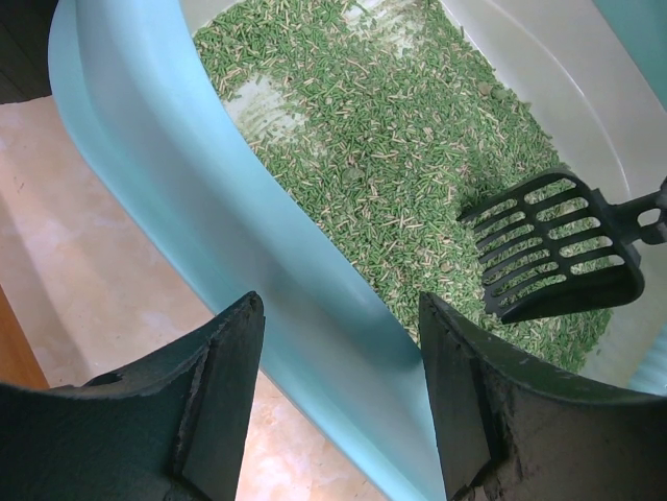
Trimming the picture strip by strip from its bottom, does the green litter near x=380, y=120 survive longer than the black slotted scoop near x=559, y=253? yes
Copying the photo's arrangement of the green litter near x=380, y=120 and the black slotted scoop near x=559, y=253 onto a shelf, which side would the green litter near x=380, y=120 occupy, left or right? left
In the camera image, which way does the gripper travel when it goes straight from the black slotted scoop near x=559, y=253 over to the green litter near x=380, y=120: left or right? left
